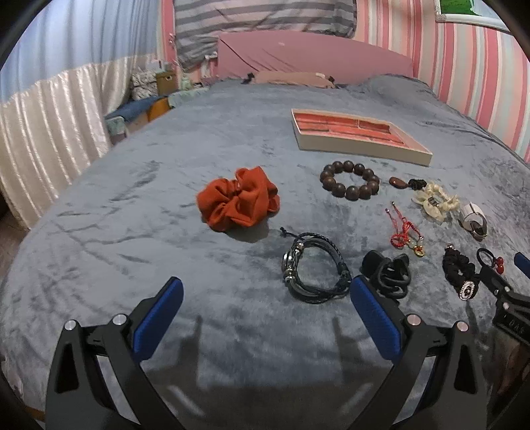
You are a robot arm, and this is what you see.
Question: Suppose a bug flipped the camera feed horizontally. Would the cream scrunchie near 437,211 then show up to the right or left of the orange scrunchie near 241,200?
Options: right | left
Answer: left

Question: Suppose the picture is spun 180°: on which side of the cream scrunchie near 437,211 does the orange scrunchie near 241,200 land, right or left?
Options: right | left
Answer: right

